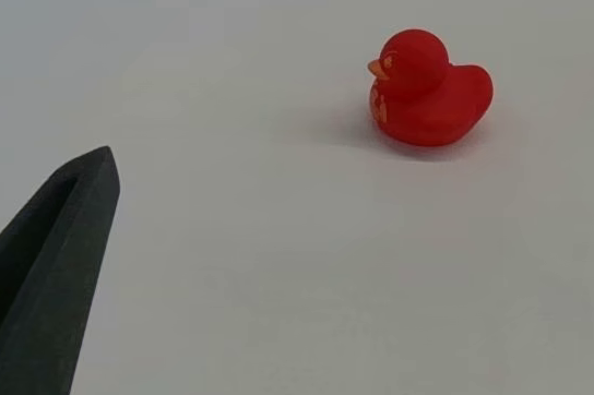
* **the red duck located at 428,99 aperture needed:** 5 cm
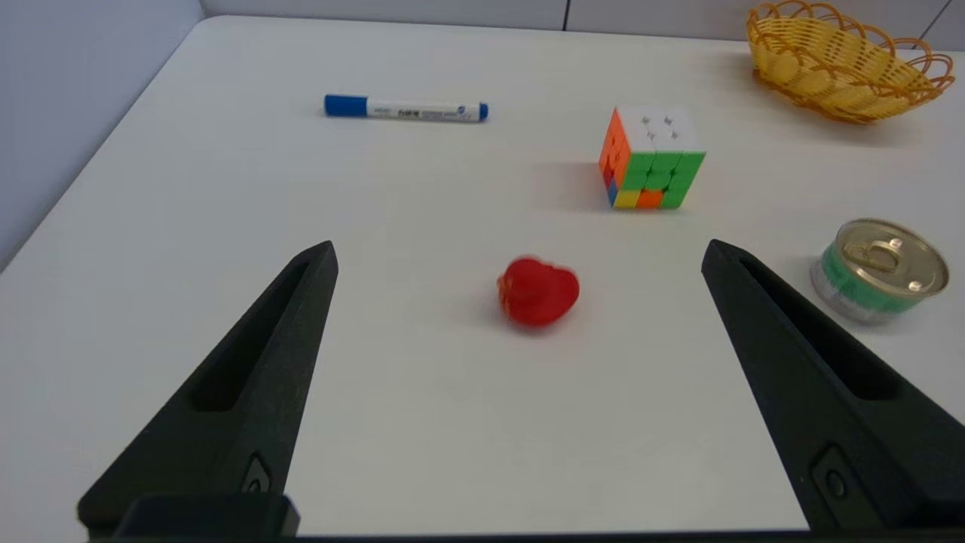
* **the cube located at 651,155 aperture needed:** 8 cm
